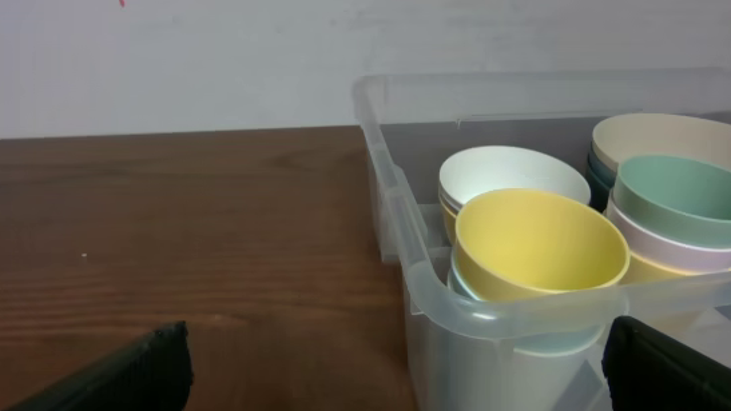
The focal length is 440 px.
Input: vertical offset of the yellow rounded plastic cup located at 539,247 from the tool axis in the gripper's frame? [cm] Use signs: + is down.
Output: 5.4
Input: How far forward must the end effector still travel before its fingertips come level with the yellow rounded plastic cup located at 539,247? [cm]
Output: 11.9
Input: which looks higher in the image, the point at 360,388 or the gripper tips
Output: the gripper tips
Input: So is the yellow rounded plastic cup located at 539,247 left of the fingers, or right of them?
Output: right
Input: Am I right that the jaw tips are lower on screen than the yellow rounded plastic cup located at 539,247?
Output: yes
